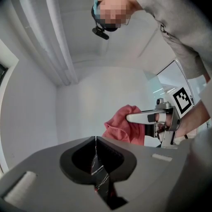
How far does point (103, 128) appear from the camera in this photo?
1117 millimetres

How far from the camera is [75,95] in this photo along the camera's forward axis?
1.114 meters

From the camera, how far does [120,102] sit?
4.065 feet

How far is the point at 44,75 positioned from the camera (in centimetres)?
68.2

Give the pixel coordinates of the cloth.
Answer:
[127, 125]

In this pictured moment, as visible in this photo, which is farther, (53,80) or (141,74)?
(141,74)

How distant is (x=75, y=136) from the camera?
39.71 inches

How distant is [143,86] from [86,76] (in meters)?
1.359

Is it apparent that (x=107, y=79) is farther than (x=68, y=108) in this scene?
Yes

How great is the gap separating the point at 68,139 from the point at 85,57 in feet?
5.917

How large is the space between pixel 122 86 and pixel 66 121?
1344 millimetres

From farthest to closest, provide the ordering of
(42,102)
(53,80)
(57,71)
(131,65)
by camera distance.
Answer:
(131,65), (53,80), (57,71), (42,102)

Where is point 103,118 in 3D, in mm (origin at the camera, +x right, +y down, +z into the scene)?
(-47, 241, 1138)

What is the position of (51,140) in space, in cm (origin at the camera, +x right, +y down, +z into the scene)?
(-90.2, 60.8, 72.5)

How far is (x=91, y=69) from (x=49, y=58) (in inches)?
34.92

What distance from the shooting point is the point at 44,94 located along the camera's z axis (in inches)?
28.61

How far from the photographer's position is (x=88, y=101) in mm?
1137

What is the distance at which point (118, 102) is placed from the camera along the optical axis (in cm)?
123.1
